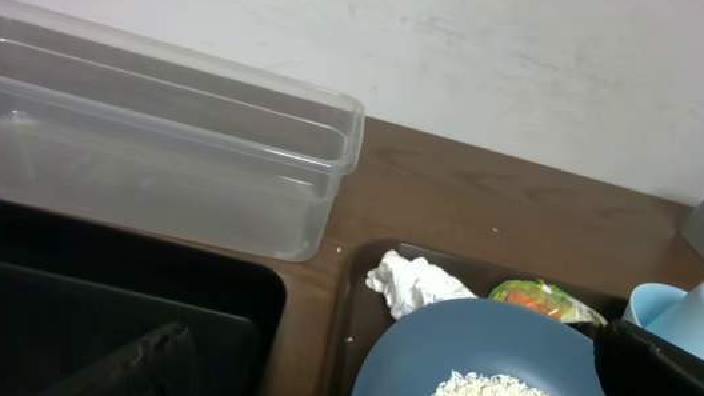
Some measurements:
Tell me the sideways offset of the blue plate located at (x=484, y=336) relative to the end effector. In inches, please. A rough figure will do. Digits only. Use signs: + is right.
2
How far must you still advance to be level with the blue plate located at (x=484, y=336)? In inches, please. A rough figure will do. Digits only.
5
